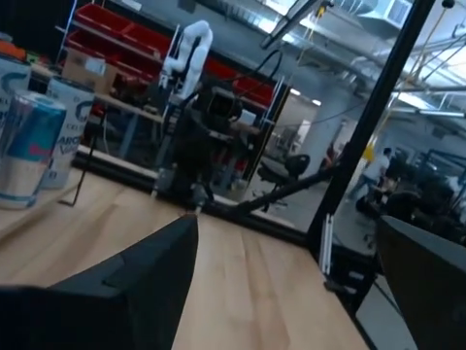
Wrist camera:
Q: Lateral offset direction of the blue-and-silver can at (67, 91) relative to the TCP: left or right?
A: left
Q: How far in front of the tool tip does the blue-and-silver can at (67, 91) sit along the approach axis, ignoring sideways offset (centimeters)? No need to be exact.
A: ~33 cm
